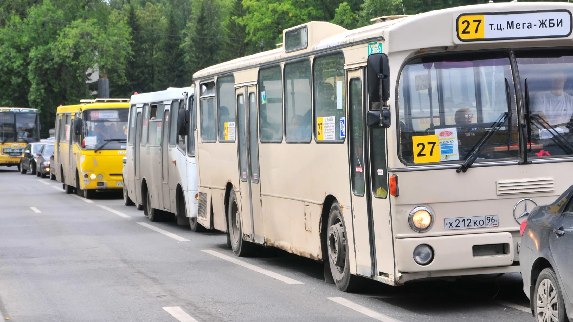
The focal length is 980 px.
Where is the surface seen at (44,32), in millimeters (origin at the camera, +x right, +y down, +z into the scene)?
(-16696, -8882, 67907)

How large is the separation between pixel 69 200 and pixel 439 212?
71.3ft

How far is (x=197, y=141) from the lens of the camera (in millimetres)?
17227

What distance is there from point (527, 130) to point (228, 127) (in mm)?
6758

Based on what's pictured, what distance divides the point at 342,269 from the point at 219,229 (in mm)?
5214

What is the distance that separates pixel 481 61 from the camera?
9286 mm

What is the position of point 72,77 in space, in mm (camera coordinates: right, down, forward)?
(-14956, -5872, 68980)

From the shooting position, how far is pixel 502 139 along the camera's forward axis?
9186 mm

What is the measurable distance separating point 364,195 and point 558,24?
253 centimetres

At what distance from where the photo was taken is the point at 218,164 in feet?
51.6

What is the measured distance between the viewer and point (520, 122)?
30.1ft

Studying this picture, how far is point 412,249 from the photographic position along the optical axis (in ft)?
29.6

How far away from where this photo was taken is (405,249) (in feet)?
29.7

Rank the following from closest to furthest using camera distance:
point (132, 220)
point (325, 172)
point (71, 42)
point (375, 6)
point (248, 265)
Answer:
point (325, 172)
point (248, 265)
point (132, 220)
point (375, 6)
point (71, 42)

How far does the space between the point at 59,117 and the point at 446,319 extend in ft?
85.4

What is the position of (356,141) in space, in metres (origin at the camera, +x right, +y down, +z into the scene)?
(0.72, -0.20, 10.09)

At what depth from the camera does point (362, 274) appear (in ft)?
33.1

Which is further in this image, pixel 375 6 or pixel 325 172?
pixel 375 6

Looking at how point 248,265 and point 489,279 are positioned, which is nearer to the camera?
point 489,279

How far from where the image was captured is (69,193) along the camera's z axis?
32802 millimetres

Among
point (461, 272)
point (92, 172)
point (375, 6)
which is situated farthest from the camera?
point (375, 6)

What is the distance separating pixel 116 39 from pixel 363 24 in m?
18.4

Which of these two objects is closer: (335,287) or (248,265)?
(335,287)
